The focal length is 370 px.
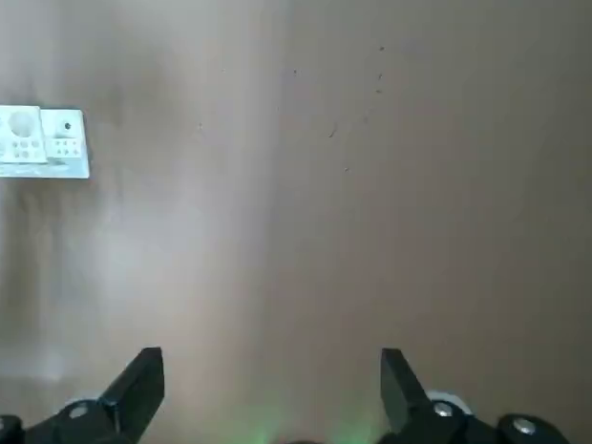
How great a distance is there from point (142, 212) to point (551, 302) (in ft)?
2.170

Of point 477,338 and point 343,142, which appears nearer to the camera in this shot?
point 343,142

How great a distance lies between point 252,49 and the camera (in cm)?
51.0

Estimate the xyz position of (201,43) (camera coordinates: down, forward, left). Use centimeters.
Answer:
(-24.8, 51.0, 13.1)

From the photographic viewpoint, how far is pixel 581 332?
0.596 meters

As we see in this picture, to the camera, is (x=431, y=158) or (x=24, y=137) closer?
(x=24, y=137)

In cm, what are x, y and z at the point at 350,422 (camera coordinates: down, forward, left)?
(35.7, 65.4, -9.8)

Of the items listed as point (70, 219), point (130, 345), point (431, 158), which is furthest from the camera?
point (130, 345)

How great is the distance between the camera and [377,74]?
1.684 feet

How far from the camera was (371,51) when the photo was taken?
19.92 inches

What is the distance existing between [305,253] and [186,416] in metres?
0.379

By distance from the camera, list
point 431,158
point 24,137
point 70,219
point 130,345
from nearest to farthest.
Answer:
point 24,137 → point 431,158 → point 70,219 → point 130,345

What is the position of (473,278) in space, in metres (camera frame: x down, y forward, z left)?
(0.089, 0.580, -0.279)

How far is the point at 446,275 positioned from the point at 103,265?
1.804 ft

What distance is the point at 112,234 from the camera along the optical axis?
22.94 inches

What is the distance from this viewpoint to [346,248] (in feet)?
1.889

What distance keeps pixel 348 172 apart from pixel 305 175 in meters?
0.065

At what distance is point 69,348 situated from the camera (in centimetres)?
63.7

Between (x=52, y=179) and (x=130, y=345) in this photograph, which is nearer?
(x=52, y=179)

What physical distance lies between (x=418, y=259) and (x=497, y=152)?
0.193m

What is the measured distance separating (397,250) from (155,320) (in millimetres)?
415

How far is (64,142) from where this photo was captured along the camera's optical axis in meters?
0.538

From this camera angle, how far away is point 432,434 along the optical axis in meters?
0.087
